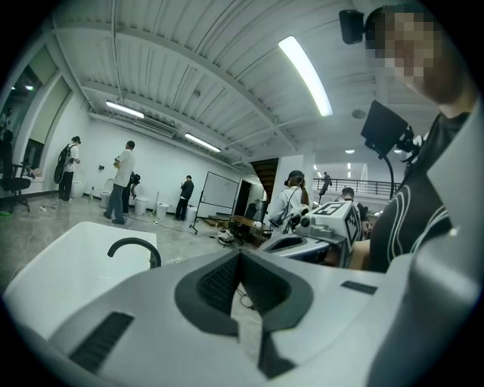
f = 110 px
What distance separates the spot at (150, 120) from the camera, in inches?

87.6 in

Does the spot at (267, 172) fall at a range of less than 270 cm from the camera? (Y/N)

N

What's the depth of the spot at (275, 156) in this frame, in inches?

117.2 in

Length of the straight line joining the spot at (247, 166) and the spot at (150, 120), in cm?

354.3 cm

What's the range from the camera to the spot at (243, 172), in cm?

468.9 cm

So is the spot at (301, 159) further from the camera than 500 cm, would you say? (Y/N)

N

